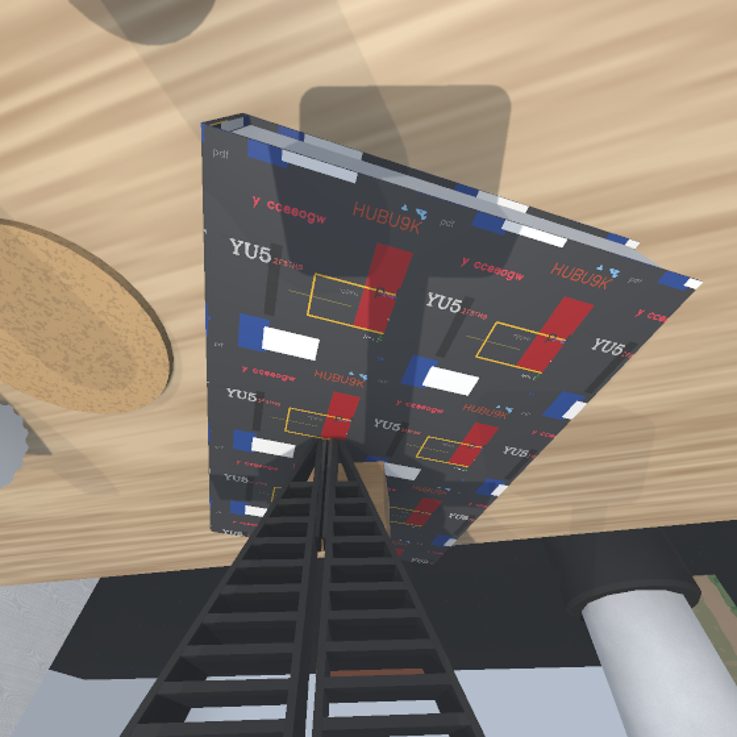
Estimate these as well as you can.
Prompt: Tell me whether the book at (399, 327) or the coaster at (75, 327) is closer to the end effector's fingertips. Answer in a sentence.
Response: When the book at (399, 327) and the coaster at (75, 327) are compared by distance to the fingertips, the closer is the book.

Prompt: How far across, left or right, is point (507, 65) from the jaws (cm)? Answer in a sentence.
Response: The horizontal offset in the image from the tool tip to point (507, 65) is 5.0 cm to the right.

Prompt: does the tool need to go right to center on point (613, 428)
Response: Yes.

Prompt: Sideways adjustment for point (365, 70) (cm)? Answer in a sentence.
Response: I need to move sideways to line up with point (365, 70), and the move is 1.5 cm to the right.

Prompt: Along the gripper's pointing direction, how far is the fingertip plane from point (365, 70) (cm)? Answer in a sentence.
Response: Moving straight along its axis, the tool tip reaches the level of point (365, 70) after 3.3 cm.

Prompt: how far do I still have to push forward to be even with point (613, 428)
I need it in cm. Answer in a sentence.
Response: The fingertips would come level with point (613, 428) after a forward move of 2.3 cm.

